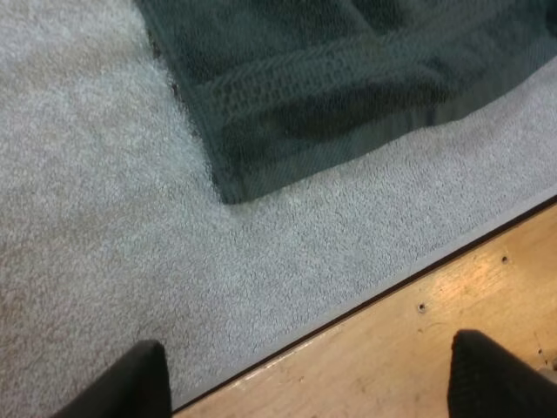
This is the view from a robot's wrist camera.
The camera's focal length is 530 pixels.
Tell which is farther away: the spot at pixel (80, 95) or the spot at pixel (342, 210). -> spot at pixel (342, 210)
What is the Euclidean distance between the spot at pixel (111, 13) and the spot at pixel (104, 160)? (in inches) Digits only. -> 2.9
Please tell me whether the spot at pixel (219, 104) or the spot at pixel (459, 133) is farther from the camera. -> spot at pixel (459, 133)
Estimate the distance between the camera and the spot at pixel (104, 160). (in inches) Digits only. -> 10.6
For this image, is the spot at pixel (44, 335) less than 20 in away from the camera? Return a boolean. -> True
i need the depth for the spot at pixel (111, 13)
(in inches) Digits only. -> 10.6
